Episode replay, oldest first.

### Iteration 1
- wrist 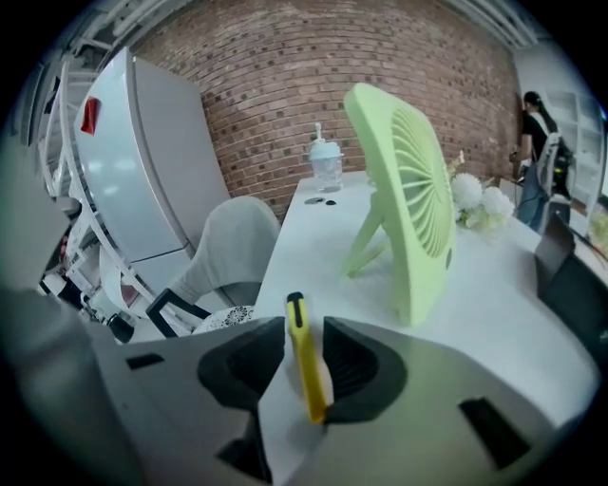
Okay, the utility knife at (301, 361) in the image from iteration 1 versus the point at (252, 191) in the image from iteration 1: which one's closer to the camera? The utility knife at (301, 361) in the image from iteration 1 is nearer.

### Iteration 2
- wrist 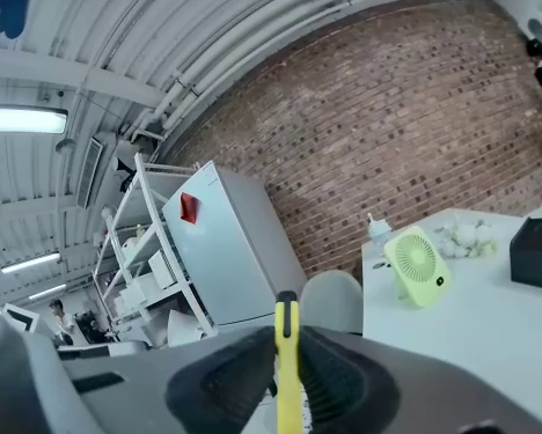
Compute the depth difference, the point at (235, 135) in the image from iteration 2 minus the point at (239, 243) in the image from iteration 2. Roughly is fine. Approximately 0.69 m.
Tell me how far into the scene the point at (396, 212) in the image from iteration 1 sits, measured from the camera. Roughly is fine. 0.06 m, roughly.
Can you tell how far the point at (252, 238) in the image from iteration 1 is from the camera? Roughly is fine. It's roughly 0.38 m from the lens.
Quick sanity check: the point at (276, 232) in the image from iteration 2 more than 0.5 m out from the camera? yes
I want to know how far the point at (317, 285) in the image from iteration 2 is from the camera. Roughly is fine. It's about 0.70 m away.
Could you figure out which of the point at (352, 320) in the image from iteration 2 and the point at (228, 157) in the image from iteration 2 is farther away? The point at (228, 157) in the image from iteration 2.
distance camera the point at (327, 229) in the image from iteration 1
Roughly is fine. Its depth is about 0.25 m.
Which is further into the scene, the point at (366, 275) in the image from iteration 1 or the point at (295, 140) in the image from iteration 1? I'd go with the point at (295, 140) in the image from iteration 1.
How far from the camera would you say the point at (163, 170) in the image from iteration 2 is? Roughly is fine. About 1.41 m.
